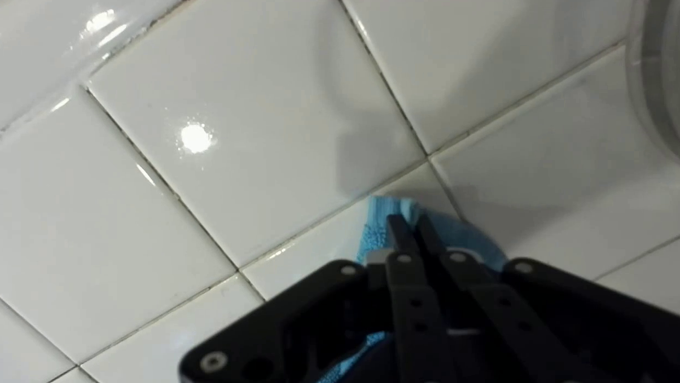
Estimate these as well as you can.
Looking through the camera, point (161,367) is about 8.8 inches away.
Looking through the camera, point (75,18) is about 6.3 inches away.
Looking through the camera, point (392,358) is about 3.4 inches away.
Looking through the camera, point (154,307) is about 8.2 inches away.
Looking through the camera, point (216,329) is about 8.5 inches away.
